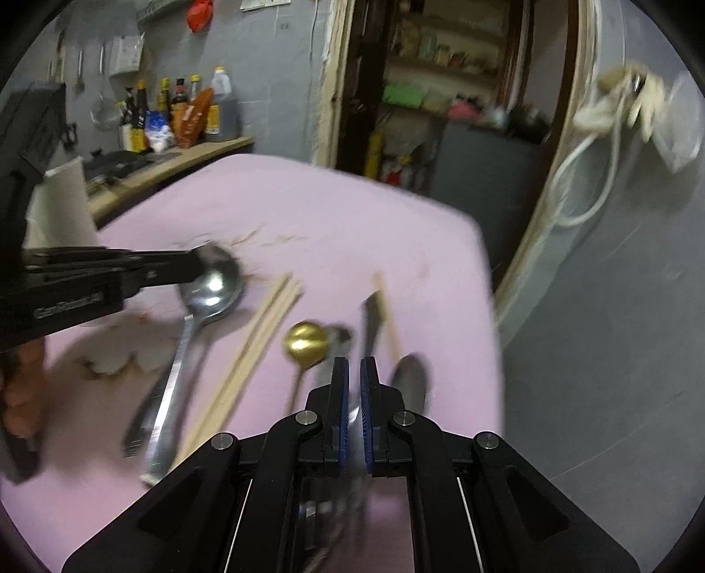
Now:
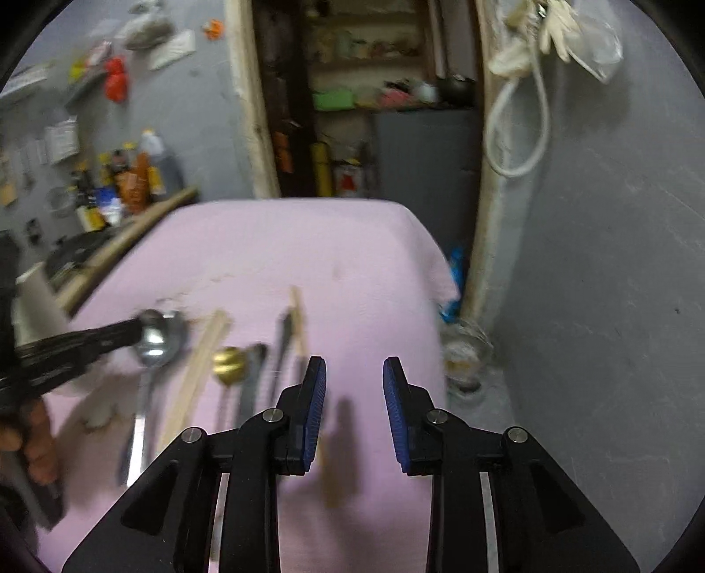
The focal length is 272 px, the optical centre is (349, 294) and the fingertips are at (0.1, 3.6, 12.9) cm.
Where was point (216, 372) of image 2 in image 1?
[289, 347]
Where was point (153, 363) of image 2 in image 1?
[204, 315]
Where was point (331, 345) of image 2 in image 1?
[419, 346]
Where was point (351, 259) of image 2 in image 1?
[436, 261]
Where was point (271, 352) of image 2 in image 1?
[356, 337]
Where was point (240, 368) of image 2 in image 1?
[320, 347]
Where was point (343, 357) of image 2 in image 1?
[430, 360]
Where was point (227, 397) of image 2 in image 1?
[299, 379]
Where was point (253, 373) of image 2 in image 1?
[332, 357]
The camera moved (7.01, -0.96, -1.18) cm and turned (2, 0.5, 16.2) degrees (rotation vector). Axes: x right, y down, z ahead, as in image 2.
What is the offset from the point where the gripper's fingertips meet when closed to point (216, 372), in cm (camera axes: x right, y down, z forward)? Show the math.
In image 1: (289, 347)
Lens distortion: too large to triangulate
Depth ≈ 17.0 cm
Right of the camera ≈ -9.4 cm
Down from the camera ≈ 5.5 cm
From the fingertips = (right, down, depth) - fingertips = (-9.4, 5.5, 17.0) - (0.1, 3.6, 12.9) = (-9.5, 1.9, 4.1) cm
Between the fingers? no
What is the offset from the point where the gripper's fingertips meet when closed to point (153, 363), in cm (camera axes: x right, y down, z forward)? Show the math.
In image 1: (204, 315)
Lens distortion: too large to triangulate
Depth ≈ 17.0 cm
Right of the camera ≈ -15.6 cm
Down from the camera ≈ 5.5 cm
From the fingertips = (right, down, depth) - fingertips = (-15.6, 5.5, 17.0) - (0.1, 3.6, 12.9) = (-15.7, 1.9, 4.1) cm
Between the fingers? no
